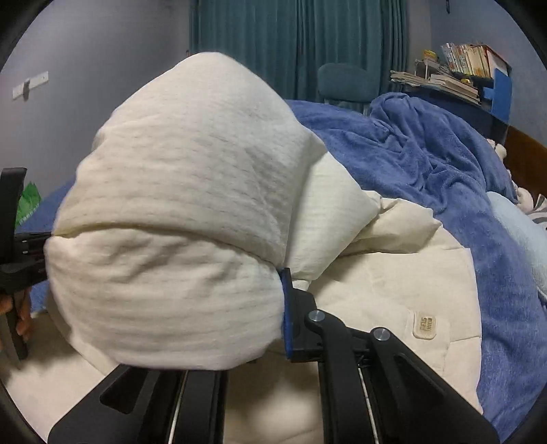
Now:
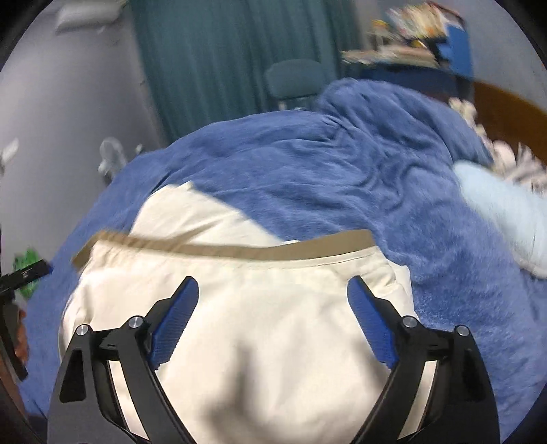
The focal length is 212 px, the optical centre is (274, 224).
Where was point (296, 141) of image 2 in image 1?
[350, 133]
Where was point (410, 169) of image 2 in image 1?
[455, 183]
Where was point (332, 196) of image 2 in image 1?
[390, 185]
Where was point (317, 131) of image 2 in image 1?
[369, 130]
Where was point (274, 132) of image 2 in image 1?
[328, 119]
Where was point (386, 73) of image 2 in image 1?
[431, 100]
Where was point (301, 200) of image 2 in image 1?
[358, 182]
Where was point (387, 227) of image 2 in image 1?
hidden
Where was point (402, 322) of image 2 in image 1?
on the gripper
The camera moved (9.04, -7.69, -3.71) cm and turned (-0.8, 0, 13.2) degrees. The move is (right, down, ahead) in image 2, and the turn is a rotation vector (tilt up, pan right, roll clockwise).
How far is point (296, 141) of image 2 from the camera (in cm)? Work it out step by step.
In image 1: (350, 133)
Lens distortion: too large to triangulate
Estimated depth ~ 59.5 cm
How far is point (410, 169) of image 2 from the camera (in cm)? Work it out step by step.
In image 1: (455, 183)
Lens distortion: too large to triangulate
Estimated depth ~ 39.7 cm
